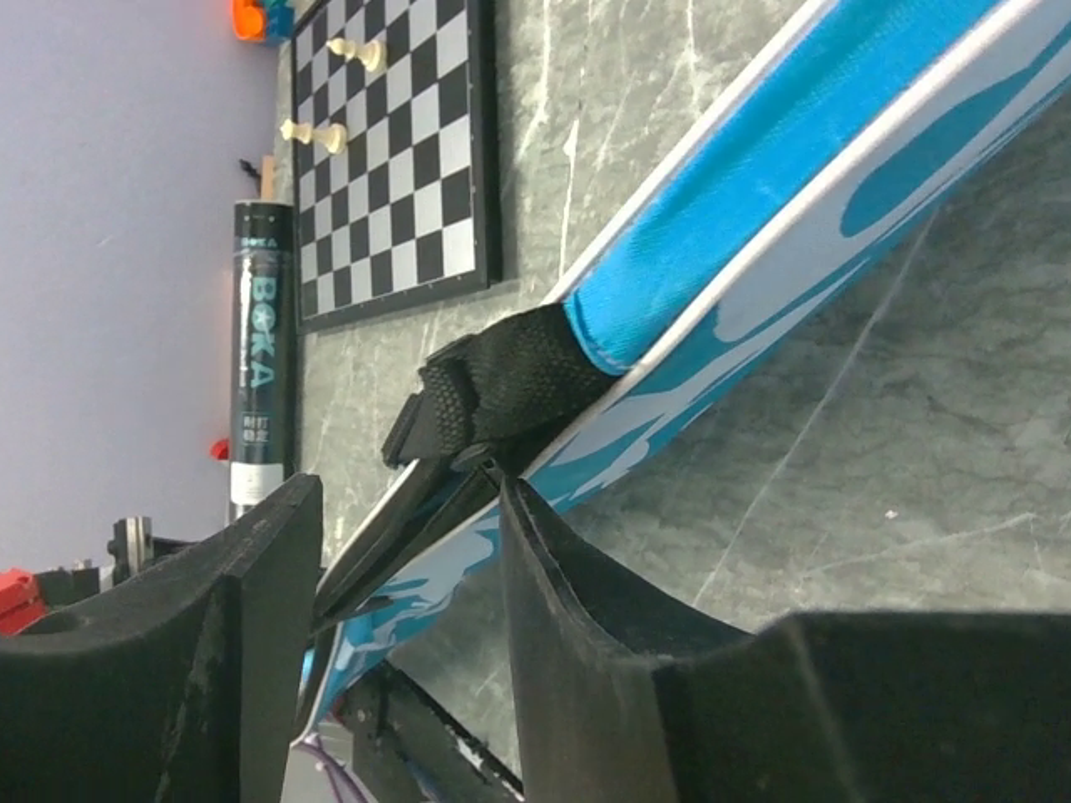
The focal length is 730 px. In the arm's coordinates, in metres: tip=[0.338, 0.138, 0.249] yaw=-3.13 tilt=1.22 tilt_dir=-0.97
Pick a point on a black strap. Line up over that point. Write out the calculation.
Black strap: pixel (492, 393)
Where the gripper would land: (938, 453)
Offset right in the picture ≈ 0.008 m (measured in the arm's xy plane; from this camera angle, the point appears left of the landing spot)
Offset up in the picture ≈ 0.020 m
Picture right, in the arm's axes = (cos(yaw), sin(yaw)) = (cos(-3.13), sin(-3.13)) = (-1.000, -0.012)
Picture up, in the arm's axes = (-sin(yaw), cos(yaw)) = (0.012, -1.000)
Move = offset right × picture right + offset up × picture up = 0.008 × (-1.000, -0.012) + 0.020 × (0.012, -1.000) = (-0.008, -0.020) m
Goal = tip + move = (0.338, 0.138) + (-0.008, -0.020) = (0.330, 0.118) m
Distance to move = √((-0.008)² + (-0.020)²) = 0.022 m
Lined up before the move (within 0.02 m)? 0.022 ≥ 0.02, so no
